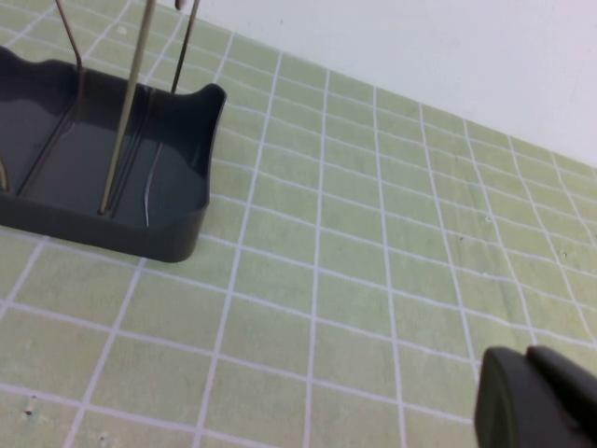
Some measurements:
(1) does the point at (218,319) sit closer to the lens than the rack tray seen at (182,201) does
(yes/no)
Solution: Yes.
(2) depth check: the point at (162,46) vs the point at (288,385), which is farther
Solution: The point at (162,46) is more distant.
